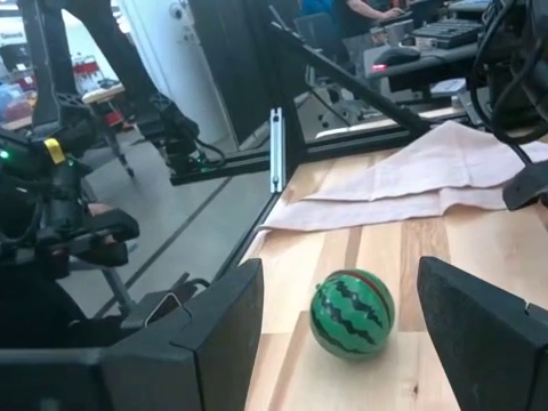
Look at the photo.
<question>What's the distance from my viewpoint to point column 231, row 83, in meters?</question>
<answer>3.709 m</answer>
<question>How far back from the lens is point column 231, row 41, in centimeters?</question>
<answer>356.5 cm</answer>
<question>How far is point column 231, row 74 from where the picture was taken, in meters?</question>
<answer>3.676 m</answer>
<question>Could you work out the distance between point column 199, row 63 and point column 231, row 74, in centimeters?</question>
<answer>34.3 cm</answer>
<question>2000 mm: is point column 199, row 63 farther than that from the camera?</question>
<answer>yes</answer>
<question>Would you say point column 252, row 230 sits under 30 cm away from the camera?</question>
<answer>no</answer>
